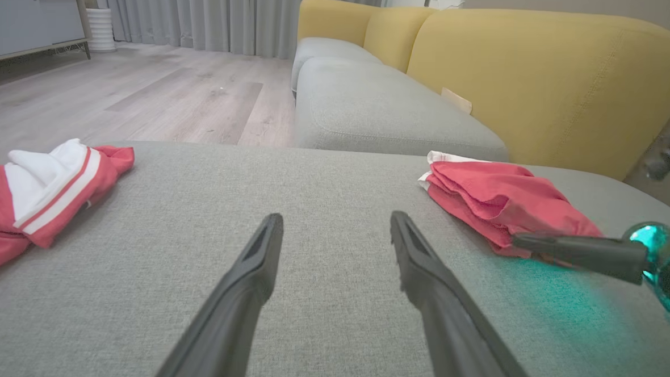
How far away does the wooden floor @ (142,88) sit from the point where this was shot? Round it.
1.81 metres.

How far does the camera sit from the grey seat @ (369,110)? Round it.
0.73 metres.

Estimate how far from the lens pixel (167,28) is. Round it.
3.20 metres.

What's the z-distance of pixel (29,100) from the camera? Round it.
1.41 metres.

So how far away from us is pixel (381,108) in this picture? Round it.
0.76 metres.

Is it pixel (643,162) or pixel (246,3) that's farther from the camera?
Pixel (246,3).

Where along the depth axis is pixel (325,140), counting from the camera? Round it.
0.66 metres.

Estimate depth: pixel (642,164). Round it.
0.72 metres.

